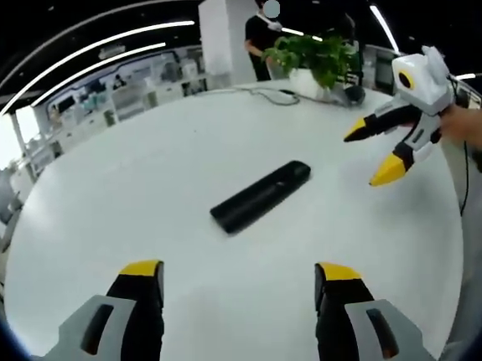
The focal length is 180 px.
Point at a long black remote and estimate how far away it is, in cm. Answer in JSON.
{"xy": [250, 203], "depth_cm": 19.9}
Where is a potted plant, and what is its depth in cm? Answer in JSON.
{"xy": [317, 64], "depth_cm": 50.0}
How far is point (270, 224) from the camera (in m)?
0.186
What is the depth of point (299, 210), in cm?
19.6
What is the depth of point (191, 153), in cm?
33.0
